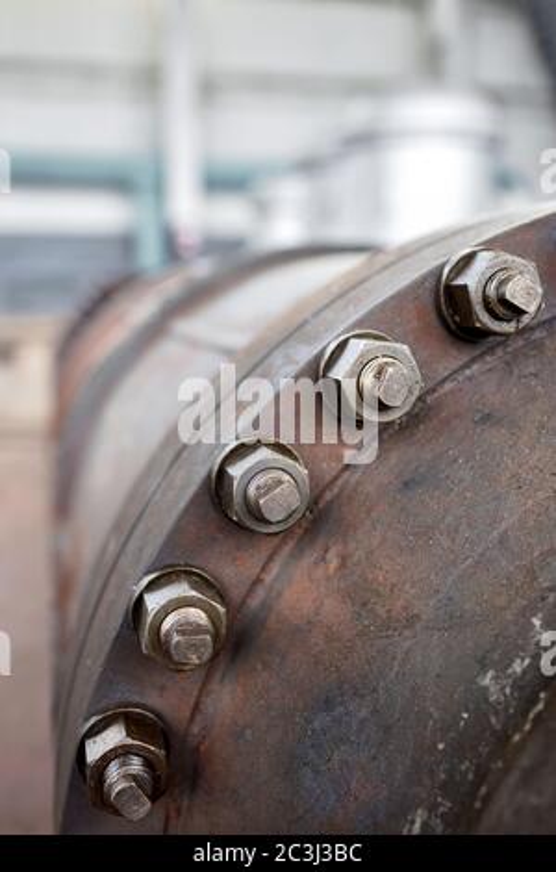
the metal bolt at column 125, row 761_width:
4.0 centimetres
